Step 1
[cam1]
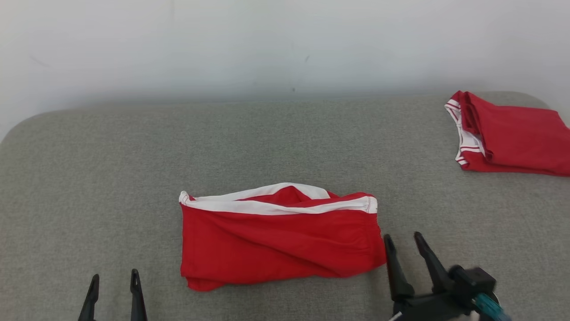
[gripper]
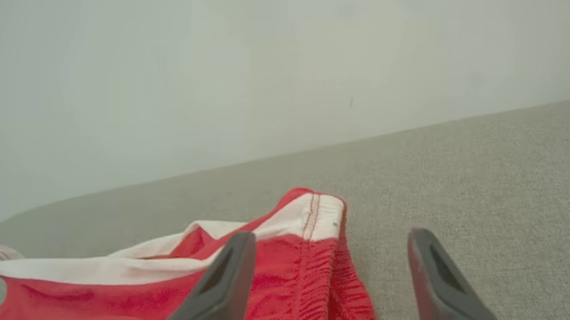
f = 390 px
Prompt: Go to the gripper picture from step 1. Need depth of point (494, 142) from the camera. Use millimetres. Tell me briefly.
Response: Looks like 324 mm.

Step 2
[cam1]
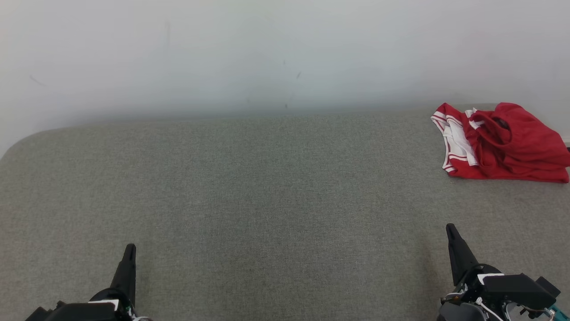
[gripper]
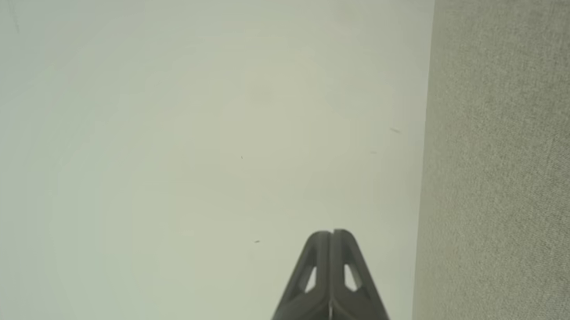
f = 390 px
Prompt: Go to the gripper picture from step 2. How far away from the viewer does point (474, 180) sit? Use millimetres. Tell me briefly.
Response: 285 mm.

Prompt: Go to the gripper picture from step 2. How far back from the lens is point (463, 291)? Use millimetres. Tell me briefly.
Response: Around 298 mm.

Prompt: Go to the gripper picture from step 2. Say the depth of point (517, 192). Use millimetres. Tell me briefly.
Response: I'd estimate 217 mm.

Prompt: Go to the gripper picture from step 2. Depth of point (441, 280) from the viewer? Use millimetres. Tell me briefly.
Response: 360 mm, roughly.

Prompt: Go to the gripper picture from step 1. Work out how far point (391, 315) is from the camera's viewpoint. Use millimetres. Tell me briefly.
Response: 186 mm.

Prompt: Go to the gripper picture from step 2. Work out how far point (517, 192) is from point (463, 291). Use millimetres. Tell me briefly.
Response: That's roughly 124 mm.

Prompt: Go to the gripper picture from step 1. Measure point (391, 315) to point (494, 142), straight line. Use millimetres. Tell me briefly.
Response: Straight line: 212 mm.

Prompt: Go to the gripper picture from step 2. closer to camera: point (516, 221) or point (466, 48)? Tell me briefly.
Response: Point (516, 221), it seems.

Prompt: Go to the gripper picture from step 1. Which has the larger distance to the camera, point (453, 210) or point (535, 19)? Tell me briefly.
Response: The farther one is point (535, 19).

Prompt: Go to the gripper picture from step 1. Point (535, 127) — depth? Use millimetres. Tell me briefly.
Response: 329 mm from the camera.

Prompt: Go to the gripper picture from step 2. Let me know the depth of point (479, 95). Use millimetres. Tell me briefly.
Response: I'd say 280 mm.

